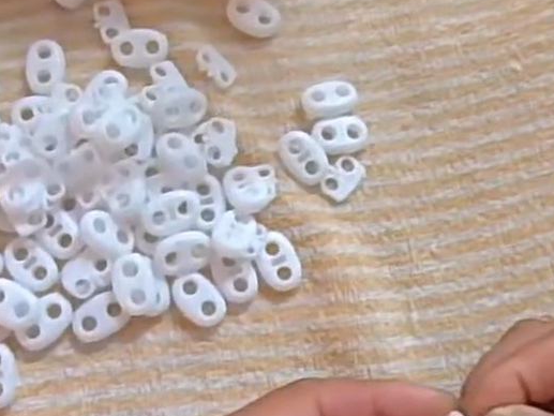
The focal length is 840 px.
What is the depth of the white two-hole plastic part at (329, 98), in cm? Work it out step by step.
Edge pixels: (300, 106), (358, 95)
Actual span ~ 2.4 cm
Span in the image = sqrt((358 - 300)**2 + (106 - 95)**2) = 59 px
Distance from the camera = focal length * actual span / span in the image = 840 * 2.4 / 59 = 34.2 cm
